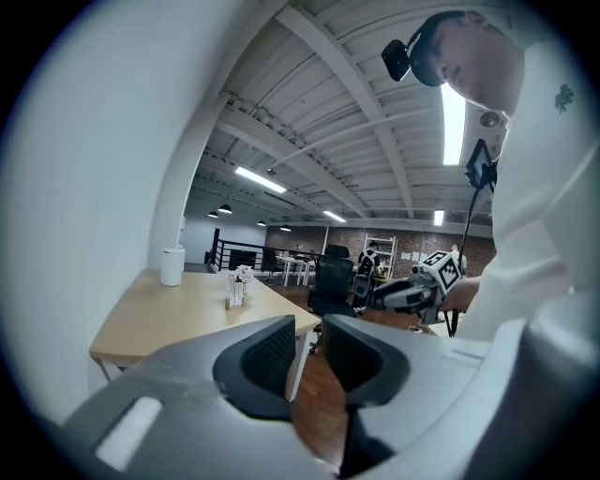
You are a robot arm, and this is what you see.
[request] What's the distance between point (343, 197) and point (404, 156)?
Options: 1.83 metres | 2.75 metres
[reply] 1.83 metres
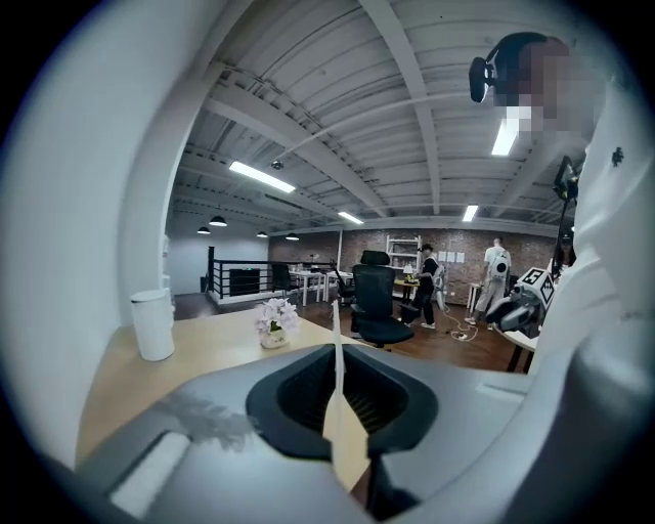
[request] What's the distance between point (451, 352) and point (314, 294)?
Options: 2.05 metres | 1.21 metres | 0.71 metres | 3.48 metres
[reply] 3.48 metres
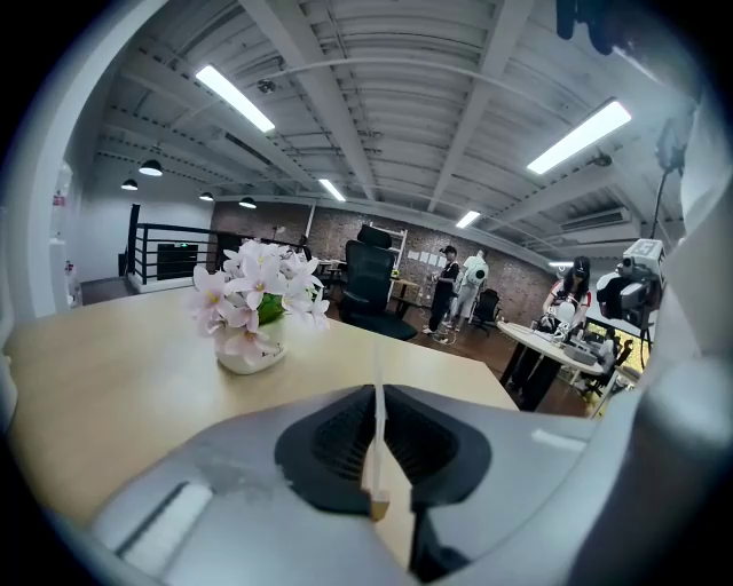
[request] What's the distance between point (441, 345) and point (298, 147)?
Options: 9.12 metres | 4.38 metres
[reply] 4.38 metres
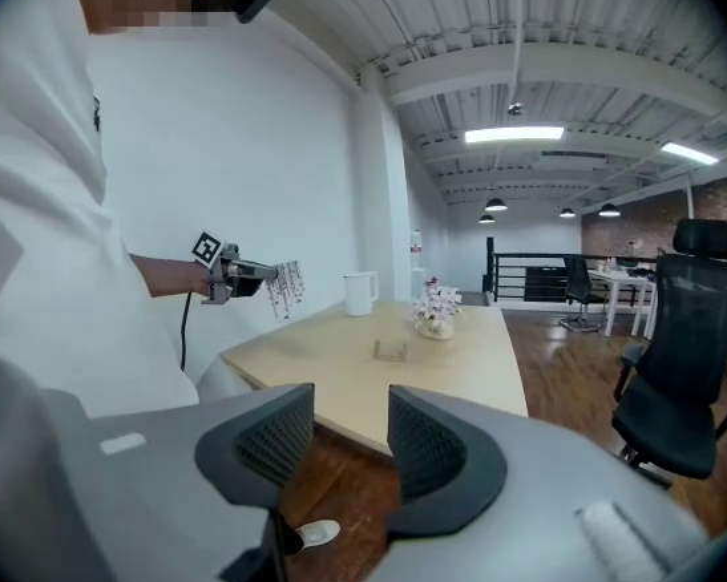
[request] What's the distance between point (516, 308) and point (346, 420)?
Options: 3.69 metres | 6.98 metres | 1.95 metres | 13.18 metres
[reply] 3.69 metres
